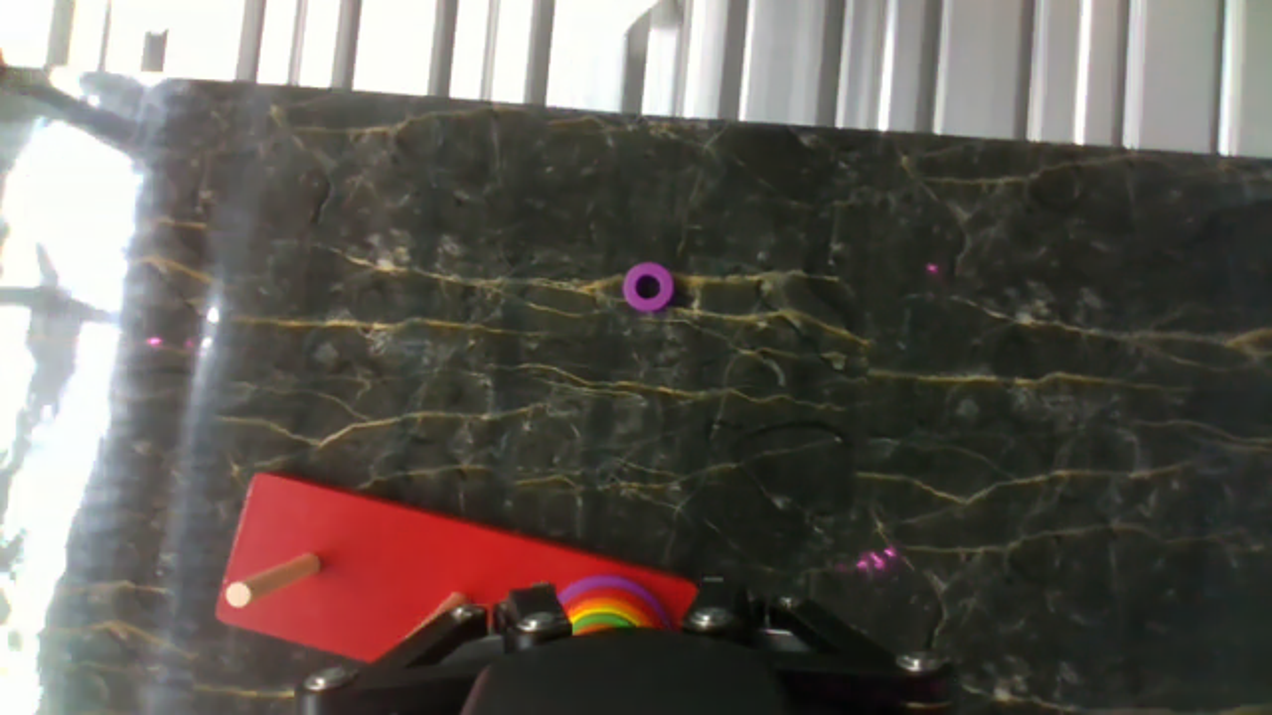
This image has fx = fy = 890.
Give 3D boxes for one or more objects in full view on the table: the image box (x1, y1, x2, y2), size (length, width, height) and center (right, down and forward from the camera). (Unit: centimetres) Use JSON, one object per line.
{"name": "red board with pegs", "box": [217, 475, 696, 661], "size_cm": [17.2, 5.9, 7.0], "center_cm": [-6.9, 9.0, 31.9]}

